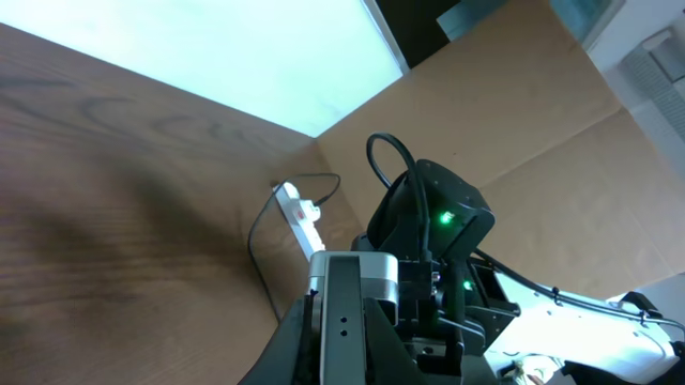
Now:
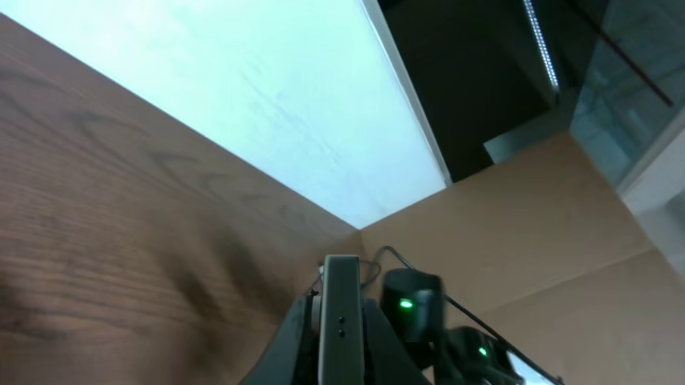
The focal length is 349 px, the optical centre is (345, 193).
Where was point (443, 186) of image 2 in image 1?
[399, 74]
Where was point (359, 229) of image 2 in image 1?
[314, 137]
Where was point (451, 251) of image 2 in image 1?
[415, 145]
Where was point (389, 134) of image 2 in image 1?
[324, 15]
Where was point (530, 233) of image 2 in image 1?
[495, 113]
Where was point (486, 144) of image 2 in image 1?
[439, 20]
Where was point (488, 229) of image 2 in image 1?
[452, 115]
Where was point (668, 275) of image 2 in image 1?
[633, 134]
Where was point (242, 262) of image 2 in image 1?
[166, 204]
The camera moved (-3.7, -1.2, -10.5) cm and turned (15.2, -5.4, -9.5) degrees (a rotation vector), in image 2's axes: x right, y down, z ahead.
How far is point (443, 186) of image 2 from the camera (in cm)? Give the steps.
Same point in image 1: (399, 74)
Lens distortion: small
Without the rotation = (399, 74) rotated by (-15.2, 5.4, 9.5) degrees = (441, 182)
Shift in y = 182 - 186 = -4 px, too small to triangulate
Depth ~ 123.0 cm
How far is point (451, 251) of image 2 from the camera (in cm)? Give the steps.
Same point in image 1: (415, 145)
Lens distortion: small
Without the rotation = (415, 145) rotated by (-15.2, 5.4, 9.5) degrees = (450, 253)
Shift in y = 253 - 251 = 2 px, too small to triangulate
Depth ~ 114.6 cm
